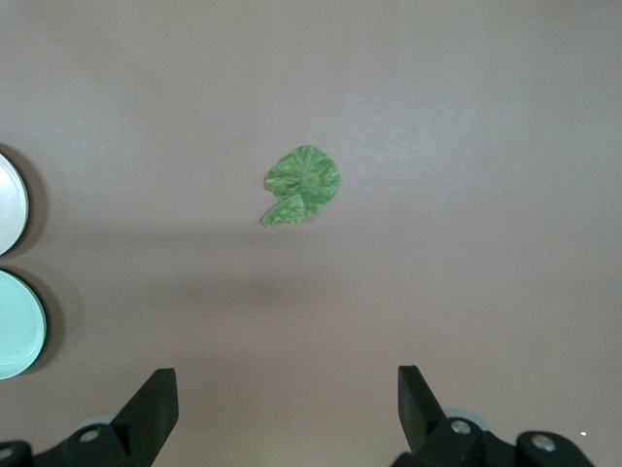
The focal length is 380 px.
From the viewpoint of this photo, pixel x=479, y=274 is 60.9 cm away.
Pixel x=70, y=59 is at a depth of 58.1 cm.
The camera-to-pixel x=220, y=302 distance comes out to 63.0 cm.
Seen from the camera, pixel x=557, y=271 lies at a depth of 60.3 cm.
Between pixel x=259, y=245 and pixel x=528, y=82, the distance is 48.4 cm.
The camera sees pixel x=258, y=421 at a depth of 66.0 cm.
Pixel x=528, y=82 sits 56.3 cm from the camera.
